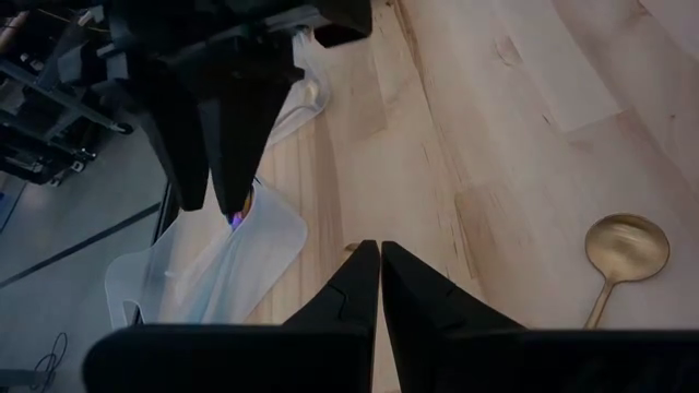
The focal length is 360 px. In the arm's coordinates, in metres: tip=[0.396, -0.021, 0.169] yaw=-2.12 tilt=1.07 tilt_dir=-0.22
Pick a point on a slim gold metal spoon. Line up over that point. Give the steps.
Slim gold metal spoon: pixel (627, 245)
Spot straight below the gripper: (504, 361)
Error right in the picture ≈ 0.089 m
Error up in the picture ≈ 0.053 m
Picture right, in the arm's axes = (cos(yaw), sin(yaw)) = (cos(-2.12), sin(-2.12)) = (-0.522, -0.853)
Picture up, in the arm's axes = (-sin(yaw), cos(yaw)) = (0.853, -0.522)
Move = error right * picture right + error up * picture up = 0.089 * (-0.522, -0.853) + 0.053 * (0.853, -0.522) = (-0.001, -0.104) m
Goal = tip + move = (0.396, -0.021) + (-0.001, -0.104) = (0.395, -0.125) m
Distance to move = sqrt((-0.001)^2 + (-0.104)^2) = 0.104 m
Lined up already (within 0.02 m)? 0.104 >= 0.02, so no
